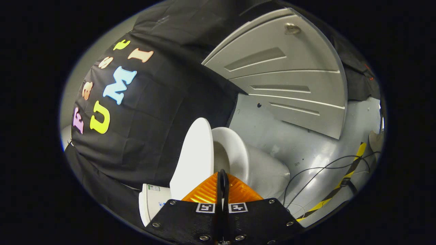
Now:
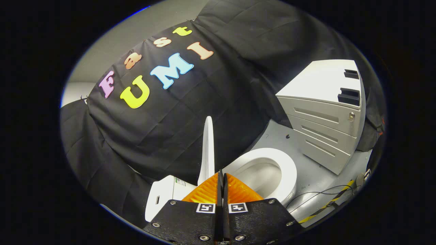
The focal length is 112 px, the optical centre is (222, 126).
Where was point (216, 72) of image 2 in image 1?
[159, 69]
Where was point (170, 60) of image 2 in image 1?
[115, 75]
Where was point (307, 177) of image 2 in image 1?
[297, 149]
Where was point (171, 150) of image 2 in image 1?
[149, 159]
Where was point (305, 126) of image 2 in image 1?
[256, 84]
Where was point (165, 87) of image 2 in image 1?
[118, 102]
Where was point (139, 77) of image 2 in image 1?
[97, 102]
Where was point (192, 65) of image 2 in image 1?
[135, 72]
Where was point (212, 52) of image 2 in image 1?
[151, 52]
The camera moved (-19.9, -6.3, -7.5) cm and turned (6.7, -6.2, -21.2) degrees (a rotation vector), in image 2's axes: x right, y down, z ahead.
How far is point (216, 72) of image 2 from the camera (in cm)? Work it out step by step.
Same point in image 1: (159, 69)
Lens distortion: too large to triangulate
Estimated depth ≈ 102.6 cm
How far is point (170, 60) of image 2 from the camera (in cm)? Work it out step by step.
Same point in image 1: (115, 75)
Lens distortion: too large to triangulate
Estimated depth ≈ 84.5 cm
